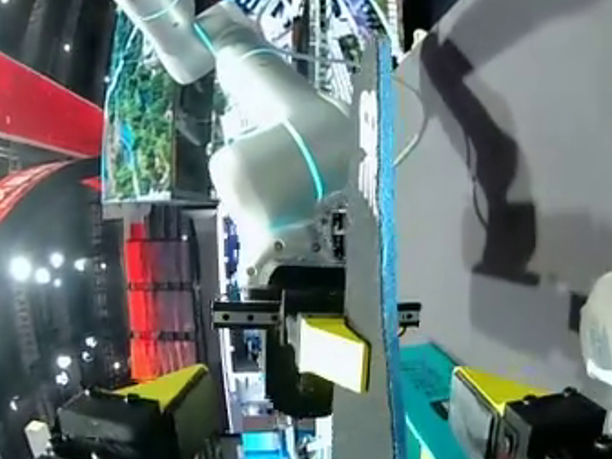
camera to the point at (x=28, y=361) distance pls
roughly 397 centimeters
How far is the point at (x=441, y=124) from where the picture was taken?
roughly 64 centimeters
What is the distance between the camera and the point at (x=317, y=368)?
roughly 16 centimeters
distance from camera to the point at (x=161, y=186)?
roughly 226 centimeters
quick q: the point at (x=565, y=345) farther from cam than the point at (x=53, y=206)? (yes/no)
no
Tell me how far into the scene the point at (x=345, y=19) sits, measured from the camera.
roughly 227 centimeters
